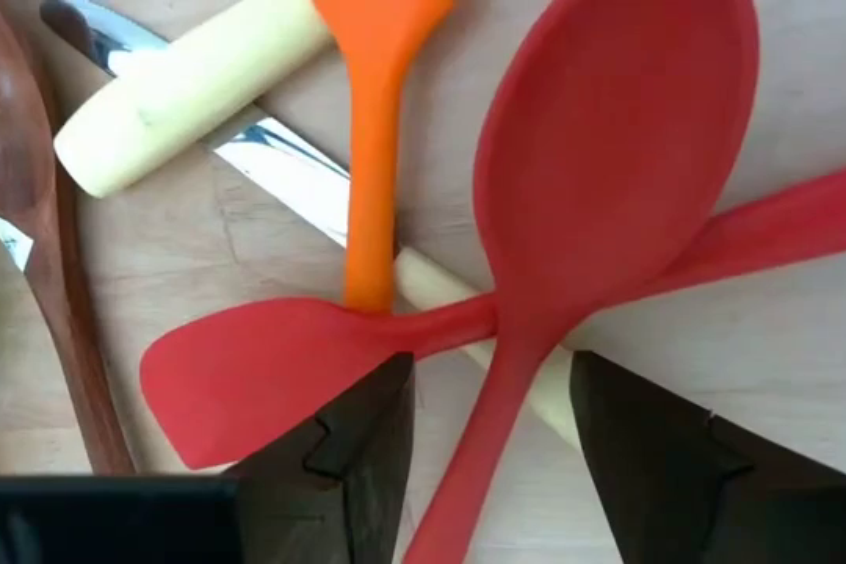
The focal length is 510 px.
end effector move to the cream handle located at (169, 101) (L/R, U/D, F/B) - 75mm to the left, 55mm up, 30mm forward
